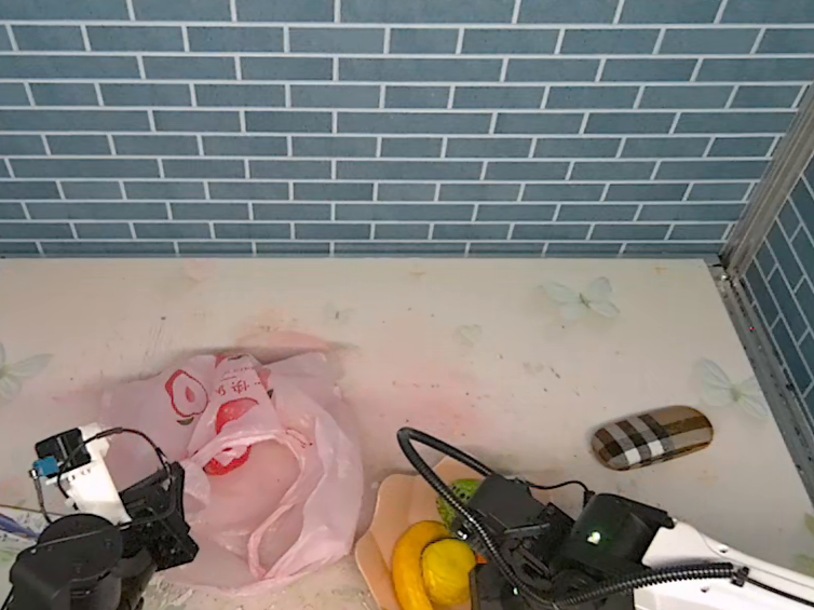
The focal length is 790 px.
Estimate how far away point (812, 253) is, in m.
1.090
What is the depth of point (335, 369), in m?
1.104
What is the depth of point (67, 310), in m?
1.184
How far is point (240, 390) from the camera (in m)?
0.918
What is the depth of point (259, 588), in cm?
82.7
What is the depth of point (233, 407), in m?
0.896
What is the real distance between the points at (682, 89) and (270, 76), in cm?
54.1
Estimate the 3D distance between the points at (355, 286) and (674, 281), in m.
0.492
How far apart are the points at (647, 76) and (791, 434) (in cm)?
51.6
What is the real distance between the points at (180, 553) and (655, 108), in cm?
84.8
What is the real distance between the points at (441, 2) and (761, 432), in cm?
69.0
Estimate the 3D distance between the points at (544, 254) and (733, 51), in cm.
39.4
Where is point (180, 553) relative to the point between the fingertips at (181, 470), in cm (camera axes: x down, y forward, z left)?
5.2, -9.4, -1.6
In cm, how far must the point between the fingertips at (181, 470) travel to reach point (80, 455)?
12.6
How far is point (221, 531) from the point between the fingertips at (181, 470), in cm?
22.5
